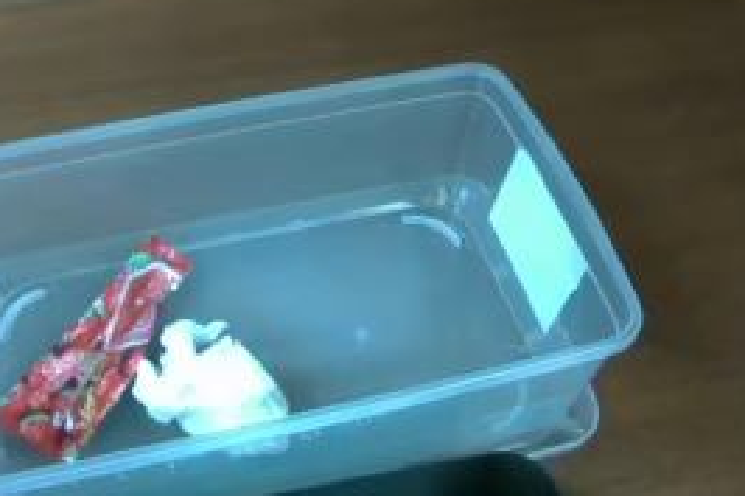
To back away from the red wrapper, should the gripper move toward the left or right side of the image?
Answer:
right
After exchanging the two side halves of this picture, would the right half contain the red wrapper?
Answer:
yes
